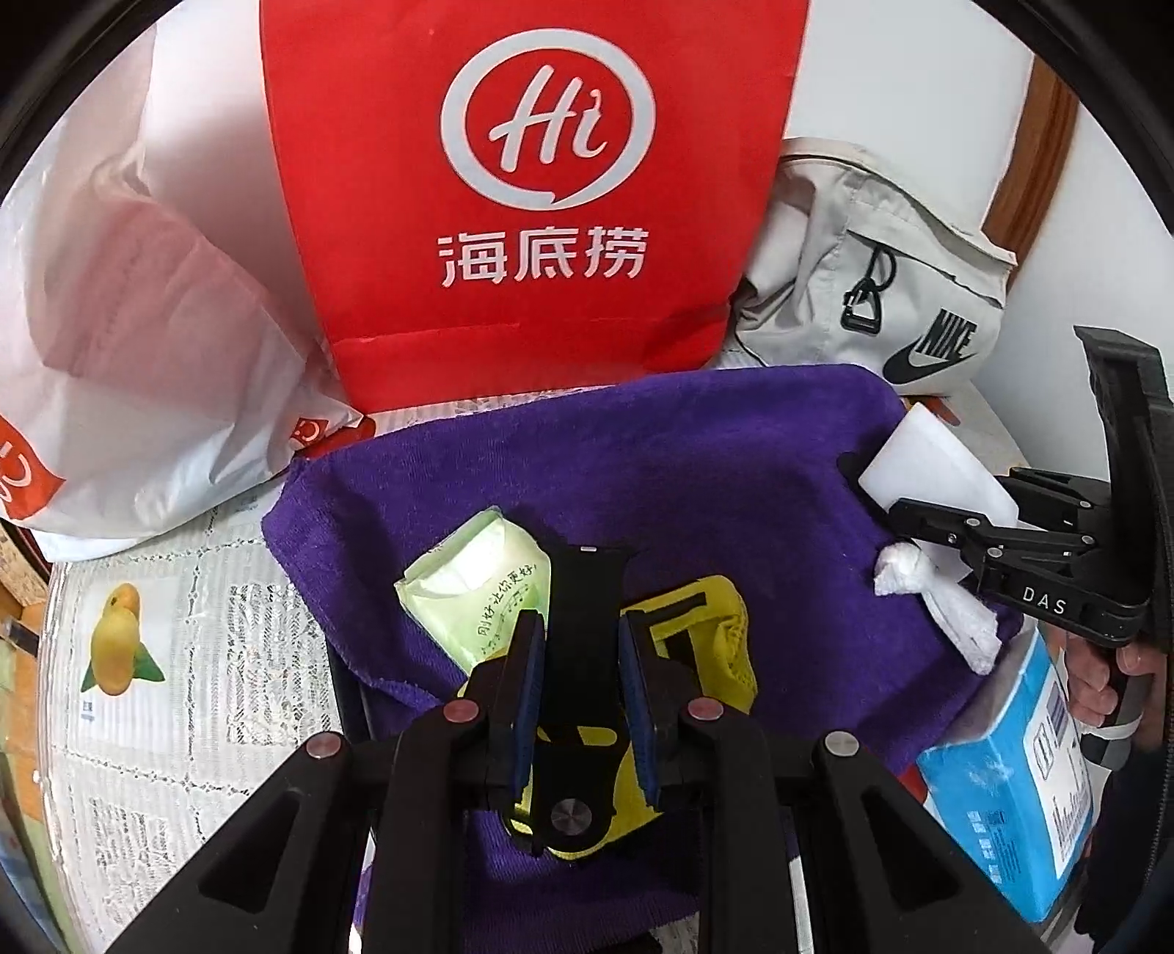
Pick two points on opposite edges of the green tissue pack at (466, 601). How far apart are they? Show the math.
Real size ~ 5.2 cm
Edge pixels: (427, 633), (537, 545)
Size in the image = sqrt((537 - 427)**2 + (633 - 545)**2) = 141 px
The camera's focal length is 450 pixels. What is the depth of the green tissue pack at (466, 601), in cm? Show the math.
Distance = focal length * real size / size in the image = 450 * 5.2 / 141 = 16.6 cm
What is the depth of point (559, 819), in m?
0.102
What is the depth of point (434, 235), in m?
0.161
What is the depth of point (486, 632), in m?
0.147
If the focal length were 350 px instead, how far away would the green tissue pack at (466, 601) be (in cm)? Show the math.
Distance = focal length * real size / size in the image = 350 * 5.2 / 141 = 12.9 cm
